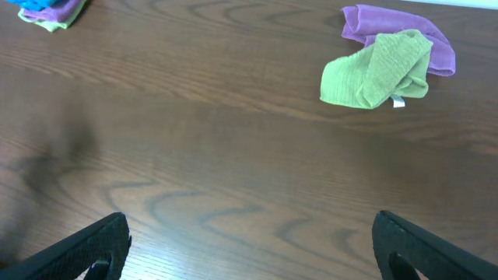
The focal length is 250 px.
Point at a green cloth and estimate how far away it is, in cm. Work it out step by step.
Position in the image: (383, 71)
Opposite edges: (322, 79), (428, 63)
Apparent span = √((428 − 322)² + (79 − 63)²) = 107 px
Real span ≈ 19.4 cm
Depth = focal length × real span ÷ apparent span = 250 × 19.4 ÷ 107 = 45.3 cm
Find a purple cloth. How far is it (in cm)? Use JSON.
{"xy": [370, 20], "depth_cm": 50.0}
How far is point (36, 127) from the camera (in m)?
0.535
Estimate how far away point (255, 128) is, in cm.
49.2
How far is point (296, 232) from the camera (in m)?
0.418
